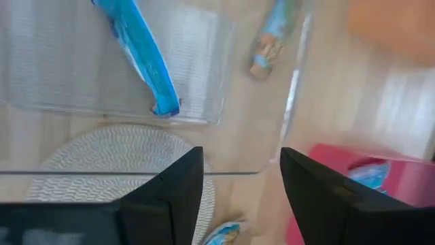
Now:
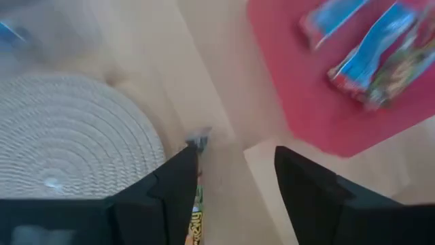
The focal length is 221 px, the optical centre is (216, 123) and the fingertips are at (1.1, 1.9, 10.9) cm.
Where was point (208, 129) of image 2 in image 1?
[243, 215]
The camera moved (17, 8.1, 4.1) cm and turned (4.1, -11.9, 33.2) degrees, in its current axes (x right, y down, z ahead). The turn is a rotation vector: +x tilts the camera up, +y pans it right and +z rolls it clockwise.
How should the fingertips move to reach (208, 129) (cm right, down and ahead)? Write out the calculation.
Match in image 1: (243, 215)
Lens distortion: small
With the camera's turn undone = (243, 215) rotated by (-4.1, 11.9, -33.2) degrees = (348, 194)
Disparity in x = 348 − 208 = 140 px
Pixels from centre = 348 − 216 = 132 px
Depth = (focal length × move right − pixels from centre × move ahead) ÷ disparity = (221 × 17 − 132 × 4.1) ÷ 140 = (3757 − 541.2) ÷ 140 = 3215.8 ÷ 140 = 23.0 cm
Right of the camera = (x − centre x) × depth ÷ focal length = (208 − 216) × 23.0 ÷ 221 = -0.8 cm
Down from the camera = (y − centre y) × depth ÷ focal length = (129 − 123) × 23.0 ÷ 221 = 0.6 cm
Offset = (right, down, depth) − fingertips = (-0.8, 0.6, 23.0) − (1.1, 1.9, 10.9) = (-1.9, -1.3, 12.1) cm
Between the fingers? no
